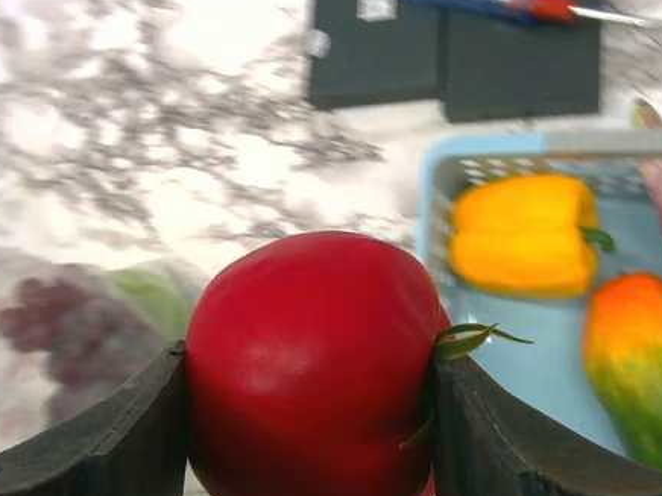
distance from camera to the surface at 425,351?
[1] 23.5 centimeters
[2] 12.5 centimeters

[2] 12.5 centimeters

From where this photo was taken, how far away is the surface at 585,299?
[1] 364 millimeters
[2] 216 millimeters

[1] 364 millimeters

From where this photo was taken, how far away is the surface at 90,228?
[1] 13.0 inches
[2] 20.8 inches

[2] 20.8 inches

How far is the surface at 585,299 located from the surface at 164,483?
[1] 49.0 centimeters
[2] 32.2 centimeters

[2] 32.2 centimeters

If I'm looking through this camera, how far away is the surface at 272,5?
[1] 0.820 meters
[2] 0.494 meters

[2] 0.494 meters

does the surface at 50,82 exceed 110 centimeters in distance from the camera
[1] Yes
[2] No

[2] No

